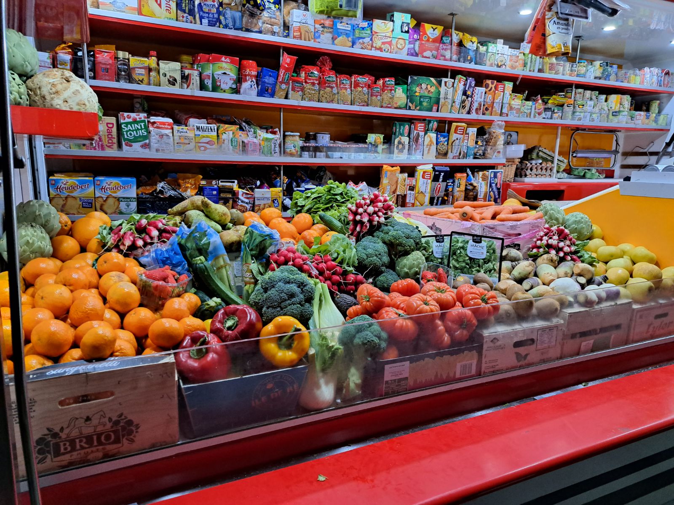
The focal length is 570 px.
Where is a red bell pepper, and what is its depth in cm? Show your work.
Location: (202, 358)
Edge pixels: (178, 351), (230, 368)
Span in pixels = √((230 − 178)² + (368 − 351)²) = 55 px
Real span ≈ 9.8 cm
Depth = focal length × real span / span in pixels = 570 × 9.8 / 55 = 101.6 cm
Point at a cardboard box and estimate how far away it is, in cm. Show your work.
Location: (101, 410)
Edge pixels: (15, 430), (175, 392)
Span in pixels = √((175 − 15)² + (430 − 392)²) = 164 px
Real span ≈ 27.2 cm
Depth = focal length × real span / span in pixels = 570 × 27.2 / 164 = 94.5 cm
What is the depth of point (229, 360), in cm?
102.3
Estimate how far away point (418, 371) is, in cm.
120.2
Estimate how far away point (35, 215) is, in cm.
149.0
